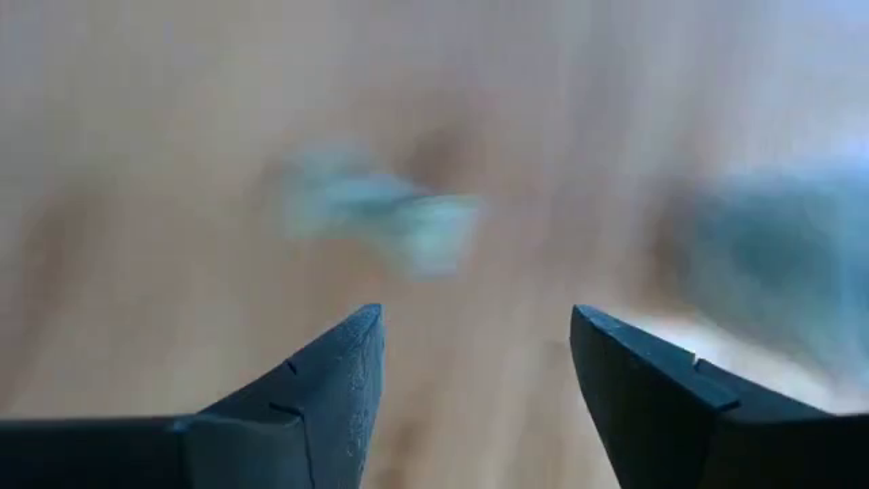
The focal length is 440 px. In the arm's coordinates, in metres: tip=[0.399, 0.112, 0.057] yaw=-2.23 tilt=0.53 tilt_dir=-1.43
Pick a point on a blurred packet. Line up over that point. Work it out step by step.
Blurred packet: at (387, 204)
Going straight down, the gripper lands at: (406, 297)
Gap right in the image ≈ -0.008 m
Gap up in the image ≈ 0.035 m
Image right, in the arm's axes = (cos(yaw), sin(yaw)) = (cos(-2.23), sin(-2.23)) = (-0.612, -0.790)
Image up, in the arm's axes = (-sin(yaw), cos(yaw)) = (0.790, -0.612)
Move = gap right × image right + gap up × image up = -0.008 × (-0.612, -0.790) + 0.035 × (0.790, -0.612) = (0.033, -0.015) m
Goal = tip + move = (0.399, 0.112) + (0.033, -0.015) = (0.432, 0.097) m
Length of the move = √(0.033² + (-0.015)²) = 0.036 m
Lined up already (within 0.02 m)? 0.036 ≥ 0.02, so no
